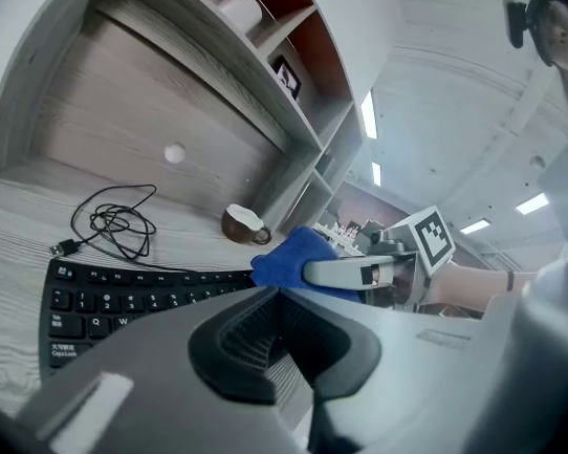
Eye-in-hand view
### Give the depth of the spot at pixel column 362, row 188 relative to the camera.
517.7 cm.

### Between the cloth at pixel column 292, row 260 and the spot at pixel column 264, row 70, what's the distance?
31.8 cm.

